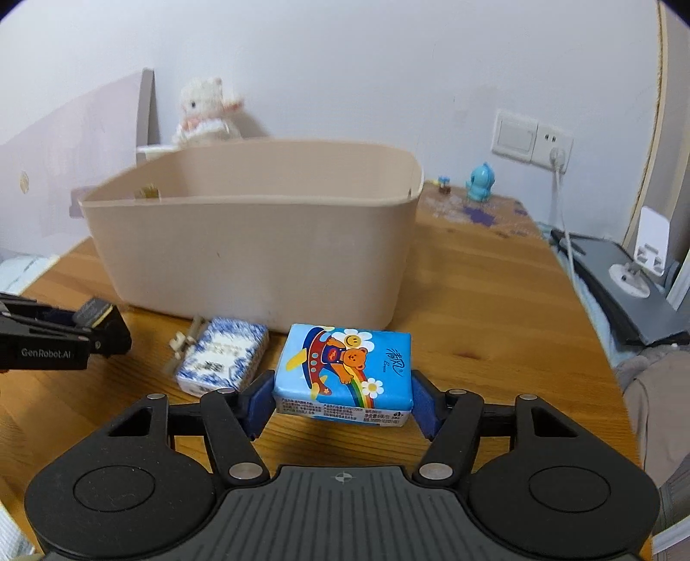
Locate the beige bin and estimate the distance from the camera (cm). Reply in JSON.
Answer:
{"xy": [259, 242], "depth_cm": 18.8}

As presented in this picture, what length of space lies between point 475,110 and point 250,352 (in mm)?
591

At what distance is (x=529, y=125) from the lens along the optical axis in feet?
1.598

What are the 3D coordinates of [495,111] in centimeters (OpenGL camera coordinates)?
(29.2, 37.1, -49.5)

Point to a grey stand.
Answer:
[625, 285]

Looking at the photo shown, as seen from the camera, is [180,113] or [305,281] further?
[180,113]

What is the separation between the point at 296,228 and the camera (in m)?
0.179

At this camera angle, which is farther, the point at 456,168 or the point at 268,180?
the point at 456,168

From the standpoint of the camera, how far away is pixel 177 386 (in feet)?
0.695

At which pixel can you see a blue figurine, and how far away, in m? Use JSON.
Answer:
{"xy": [479, 181], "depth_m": 0.523}

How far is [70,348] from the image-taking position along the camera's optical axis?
0.133 m

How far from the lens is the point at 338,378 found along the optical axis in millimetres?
128

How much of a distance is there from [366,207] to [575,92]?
24.72 inches

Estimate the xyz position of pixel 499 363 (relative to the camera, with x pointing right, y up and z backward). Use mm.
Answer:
(127, -49, -239)

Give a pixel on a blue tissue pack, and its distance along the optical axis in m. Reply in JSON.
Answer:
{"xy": [345, 373], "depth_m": 0.129}

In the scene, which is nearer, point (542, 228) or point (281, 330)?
point (281, 330)

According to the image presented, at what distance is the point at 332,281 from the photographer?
0.670 feet

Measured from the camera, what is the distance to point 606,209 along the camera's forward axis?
0.533 meters

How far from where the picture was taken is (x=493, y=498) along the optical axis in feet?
0.153

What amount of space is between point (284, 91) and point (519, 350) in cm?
63.0

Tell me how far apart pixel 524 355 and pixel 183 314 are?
0.295 m
